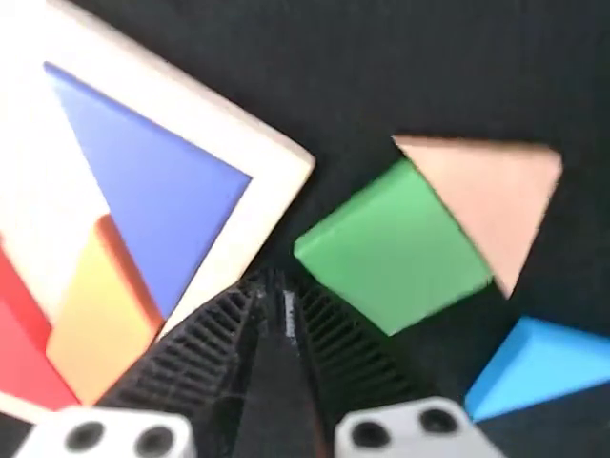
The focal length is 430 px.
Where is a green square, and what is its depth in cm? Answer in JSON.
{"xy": [391, 252], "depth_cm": 11.1}
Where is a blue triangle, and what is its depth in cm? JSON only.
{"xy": [545, 362], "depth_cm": 12.4}
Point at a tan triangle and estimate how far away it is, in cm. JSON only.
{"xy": [497, 185], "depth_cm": 10.2}
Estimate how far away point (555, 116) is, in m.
0.100
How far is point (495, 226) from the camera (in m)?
0.107
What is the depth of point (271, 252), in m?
0.120
